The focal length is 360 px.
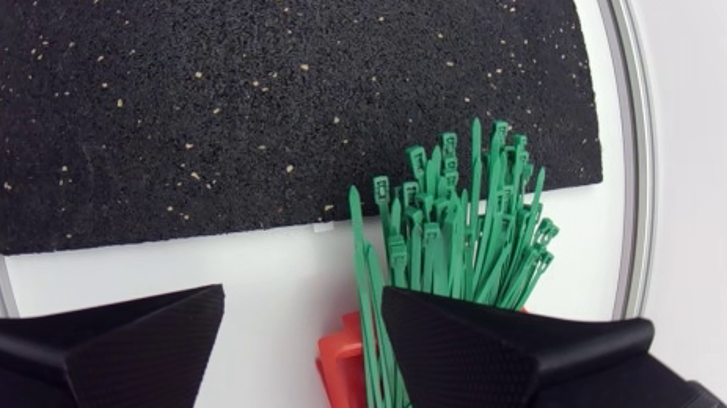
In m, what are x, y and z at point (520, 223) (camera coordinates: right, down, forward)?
(0.093, 0.011, 0.197)

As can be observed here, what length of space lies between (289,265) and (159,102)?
0.15 m

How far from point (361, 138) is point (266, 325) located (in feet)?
0.52

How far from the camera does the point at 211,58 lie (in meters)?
0.21

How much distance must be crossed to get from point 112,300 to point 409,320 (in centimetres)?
23.5

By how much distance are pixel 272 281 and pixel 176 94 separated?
0.495ft

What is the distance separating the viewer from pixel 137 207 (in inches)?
8.20

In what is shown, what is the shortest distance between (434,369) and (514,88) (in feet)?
0.90

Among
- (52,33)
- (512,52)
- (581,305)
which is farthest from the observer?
(581,305)

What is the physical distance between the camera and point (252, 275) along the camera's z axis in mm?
247

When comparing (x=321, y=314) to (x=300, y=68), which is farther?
(x=321, y=314)

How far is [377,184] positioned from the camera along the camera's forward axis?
189 millimetres

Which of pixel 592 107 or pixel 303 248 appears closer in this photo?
pixel 303 248

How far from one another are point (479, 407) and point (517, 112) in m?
0.28

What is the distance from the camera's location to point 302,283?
0.26 meters

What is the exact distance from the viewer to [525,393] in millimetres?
51

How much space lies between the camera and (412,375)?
0.10 metres

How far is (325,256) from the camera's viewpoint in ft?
0.86

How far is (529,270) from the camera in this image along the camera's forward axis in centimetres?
20.9

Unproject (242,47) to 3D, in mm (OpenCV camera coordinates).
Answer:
(-80, -108, 219)

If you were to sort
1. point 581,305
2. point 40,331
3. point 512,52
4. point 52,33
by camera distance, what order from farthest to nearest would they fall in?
1. point 581,305
2. point 512,52
3. point 52,33
4. point 40,331

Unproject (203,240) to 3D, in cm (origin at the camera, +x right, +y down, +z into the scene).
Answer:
(-11.2, 2.6, 23.2)
